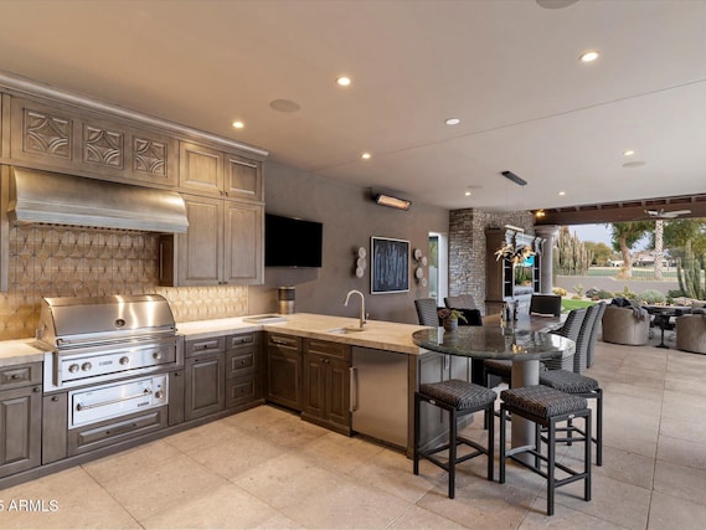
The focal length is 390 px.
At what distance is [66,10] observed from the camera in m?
2.11

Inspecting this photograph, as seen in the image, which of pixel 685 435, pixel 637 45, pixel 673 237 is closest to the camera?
pixel 637 45

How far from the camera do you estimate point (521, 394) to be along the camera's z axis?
248 centimetres

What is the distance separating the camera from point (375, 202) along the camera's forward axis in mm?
6576

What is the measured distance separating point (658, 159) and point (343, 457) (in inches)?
205

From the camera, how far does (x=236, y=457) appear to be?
118 inches

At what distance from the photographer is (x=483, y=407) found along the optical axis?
8.39ft

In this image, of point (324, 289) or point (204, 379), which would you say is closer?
point (204, 379)

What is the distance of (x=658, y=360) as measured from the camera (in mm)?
6139

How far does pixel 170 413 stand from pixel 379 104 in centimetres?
322

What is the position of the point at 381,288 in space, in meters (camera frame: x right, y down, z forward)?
(0.51, 0.41, 6.77)

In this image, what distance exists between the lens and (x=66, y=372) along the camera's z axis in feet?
9.35

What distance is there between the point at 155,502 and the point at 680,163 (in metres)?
6.73

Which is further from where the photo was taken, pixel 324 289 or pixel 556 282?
pixel 556 282

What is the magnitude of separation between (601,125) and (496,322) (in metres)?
2.79

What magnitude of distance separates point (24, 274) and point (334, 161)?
3316 mm

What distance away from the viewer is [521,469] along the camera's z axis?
2.75m

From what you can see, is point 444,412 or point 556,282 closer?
point 444,412

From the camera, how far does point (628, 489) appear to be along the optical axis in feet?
8.18

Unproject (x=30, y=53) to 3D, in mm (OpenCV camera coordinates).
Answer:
(-2067, -1354, 2550)

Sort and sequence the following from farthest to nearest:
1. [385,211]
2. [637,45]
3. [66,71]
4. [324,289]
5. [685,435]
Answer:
[385,211] → [324,289] → [685,435] → [66,71] → [637,45]

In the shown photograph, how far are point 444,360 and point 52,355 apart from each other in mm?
2905

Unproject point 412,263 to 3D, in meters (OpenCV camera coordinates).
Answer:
(1.18, -0.03, 7.58)
